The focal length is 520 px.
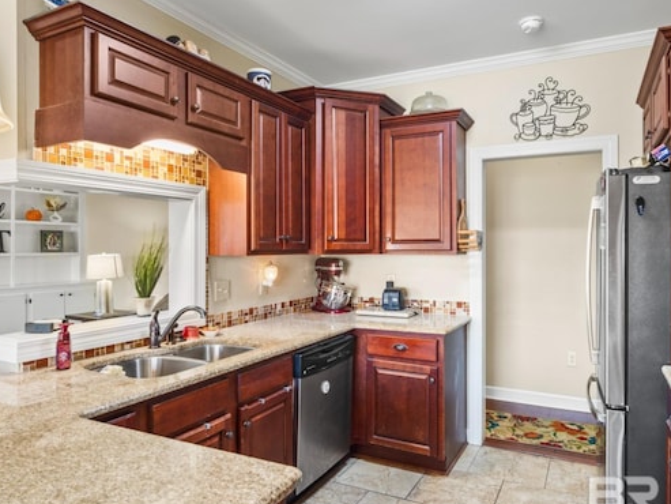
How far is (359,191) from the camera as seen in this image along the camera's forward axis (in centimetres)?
364

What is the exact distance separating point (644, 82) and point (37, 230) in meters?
3.78

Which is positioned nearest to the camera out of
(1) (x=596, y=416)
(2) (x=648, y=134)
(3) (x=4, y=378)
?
(3) (x=4, y=378)

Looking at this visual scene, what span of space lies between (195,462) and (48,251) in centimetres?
274

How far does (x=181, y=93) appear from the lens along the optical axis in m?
2.44

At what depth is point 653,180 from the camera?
229 cm

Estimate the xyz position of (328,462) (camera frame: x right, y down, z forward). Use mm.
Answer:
(-42, 1245, 3020)

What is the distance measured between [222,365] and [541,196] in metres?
3.45

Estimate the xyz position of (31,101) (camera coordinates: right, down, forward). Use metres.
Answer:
(-1.26, -0.62, 2.11)

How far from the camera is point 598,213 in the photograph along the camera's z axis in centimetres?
260

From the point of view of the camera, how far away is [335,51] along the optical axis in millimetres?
3564

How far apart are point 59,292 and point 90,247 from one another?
0.66 metres

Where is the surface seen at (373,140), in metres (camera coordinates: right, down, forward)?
(0.26, -0.77, 3.65)

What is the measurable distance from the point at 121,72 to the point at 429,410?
8.17 feet

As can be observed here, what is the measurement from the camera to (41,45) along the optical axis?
2135mm

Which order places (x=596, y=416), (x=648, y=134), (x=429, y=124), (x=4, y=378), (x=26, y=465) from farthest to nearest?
(x=429, y=124), (x=648, y=134), (x=596, y=416), (x=4, y=378), (x=26, y=465)

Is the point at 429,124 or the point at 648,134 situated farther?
the point at 429,124

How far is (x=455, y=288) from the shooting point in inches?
152

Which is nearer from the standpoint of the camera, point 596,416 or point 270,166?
point 596,416

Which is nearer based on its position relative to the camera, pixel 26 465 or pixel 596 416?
pixel 26 465

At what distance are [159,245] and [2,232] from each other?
1423mm

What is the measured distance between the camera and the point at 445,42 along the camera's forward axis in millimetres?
3443

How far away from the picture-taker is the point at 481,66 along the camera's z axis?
3764mm
